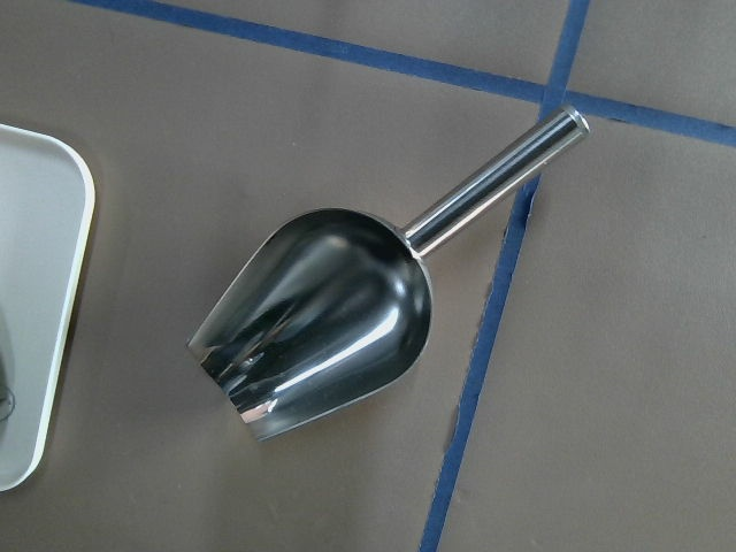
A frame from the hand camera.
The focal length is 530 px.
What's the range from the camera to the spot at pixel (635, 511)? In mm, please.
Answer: 298 millimeters
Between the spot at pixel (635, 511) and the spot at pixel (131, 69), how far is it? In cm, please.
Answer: 38.7 centimeters
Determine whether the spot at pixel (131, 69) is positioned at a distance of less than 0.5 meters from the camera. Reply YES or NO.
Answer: YES
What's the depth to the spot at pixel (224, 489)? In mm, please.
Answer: 326 millimeters
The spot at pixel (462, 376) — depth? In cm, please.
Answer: 30.4 centimeters
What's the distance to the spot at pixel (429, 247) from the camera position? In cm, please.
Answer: 25.9 centimeters
